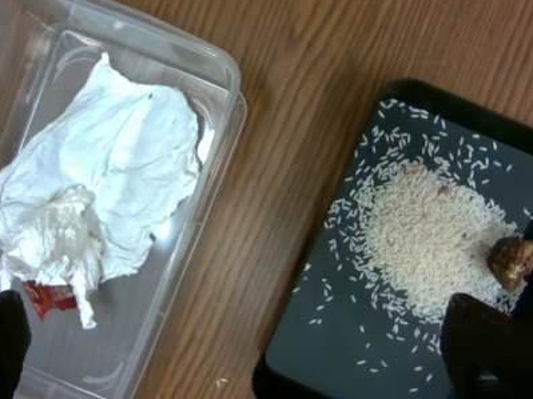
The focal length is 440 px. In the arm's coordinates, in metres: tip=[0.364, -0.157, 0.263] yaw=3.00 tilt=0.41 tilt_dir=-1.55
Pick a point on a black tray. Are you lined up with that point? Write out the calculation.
Black tray: pixel (309, 367)
Spot straight below the gripper: (256, 191)
Gap right in the picture ≈ 0.046 m
Gap up in the picture ≈ -0.148 m
Picture right, in the arm's axes = (cos(yaw), sin(yaw)) = (cos(3.00), sin(3.00)) = (-0.990, 0.141)
Picture up, in the arm's axes = (-sin(yaw), cos(yaw)) = (-0.141, -0.990)
Move = gap right · picture right + gap up · picture up = 0.046 · (-0.990, 0.141) + (-0.148) · (-0.141, -0.990) = (-0.025, 0.153) m
Target = tip + move = (0.364, -0.157) + (-0.025, 0.153) = (0.339, -0.004) m
Length of the move = √((-0.025)² + 0.153²) = 0.155 m
Lined up (within 0.02 m)? 0.155 ≥ 0.02, so no
